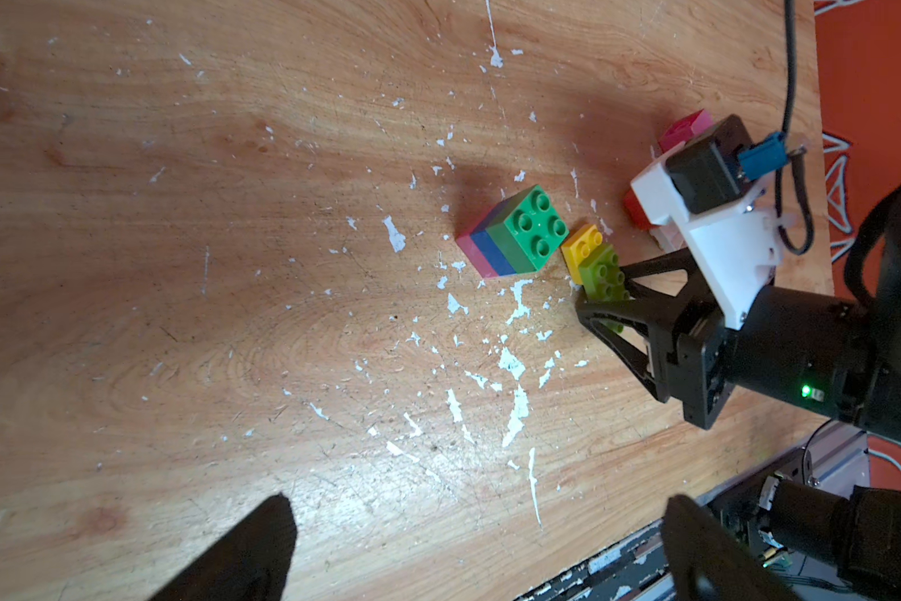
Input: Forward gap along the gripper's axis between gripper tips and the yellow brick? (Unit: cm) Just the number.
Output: 19.9
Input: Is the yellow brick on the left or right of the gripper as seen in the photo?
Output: right
